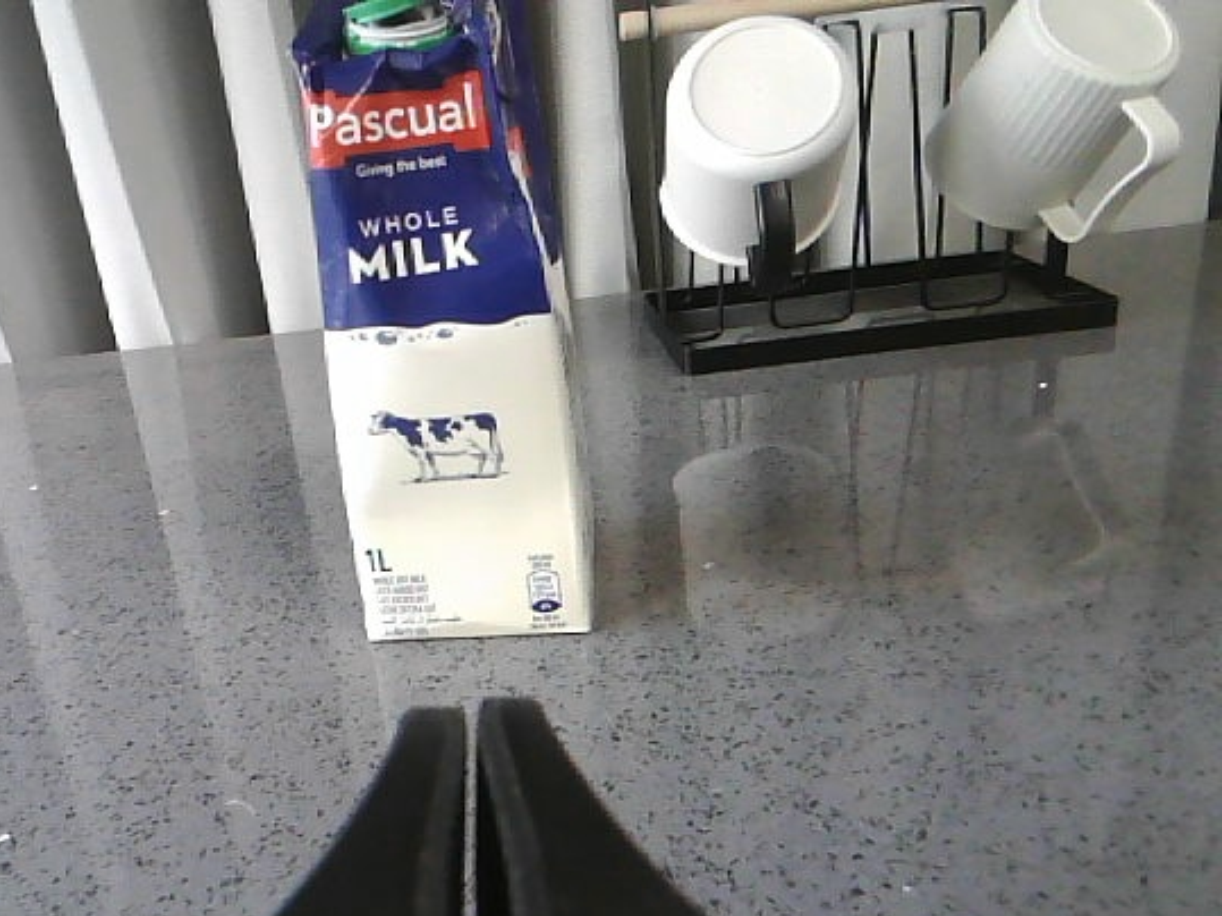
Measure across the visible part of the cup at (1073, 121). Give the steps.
True size ~ 10.9 cm
Edges: (939, 121), (1175, 121)
Size in pixels = 1175 - 939 = 236 px
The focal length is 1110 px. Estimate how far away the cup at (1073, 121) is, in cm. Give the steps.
Distance from the camera = focal length * true size / size in pixels = 1110 * 10.9 / 236 = 51.3 cm
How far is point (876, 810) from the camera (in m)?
0.273
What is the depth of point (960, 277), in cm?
68.1
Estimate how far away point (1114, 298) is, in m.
0.583
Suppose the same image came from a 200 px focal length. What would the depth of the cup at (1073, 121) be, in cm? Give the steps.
Distance from the camera = focal length * true size / size in pixels = 200 * 10.9 / 236 = 9.2 cm
